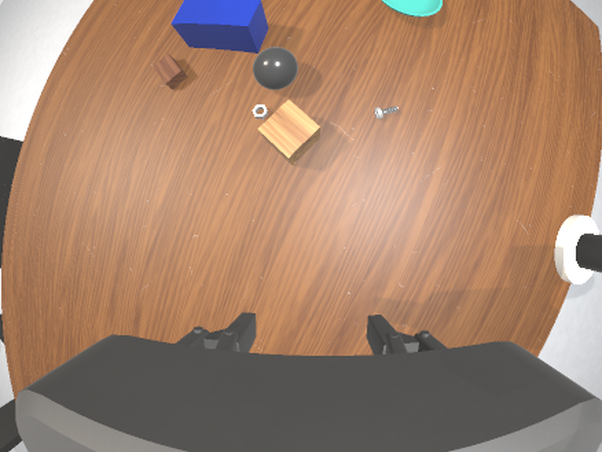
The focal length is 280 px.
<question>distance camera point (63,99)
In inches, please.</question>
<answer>10.9</answer>
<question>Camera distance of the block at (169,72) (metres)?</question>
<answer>0.247</answer>
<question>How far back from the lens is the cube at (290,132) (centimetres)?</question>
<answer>22.5</answer>
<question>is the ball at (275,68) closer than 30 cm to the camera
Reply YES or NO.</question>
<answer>YES</answer>
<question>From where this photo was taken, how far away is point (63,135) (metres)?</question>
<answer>0.279</answer>
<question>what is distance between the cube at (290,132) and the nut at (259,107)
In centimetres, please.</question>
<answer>6.0</answer>
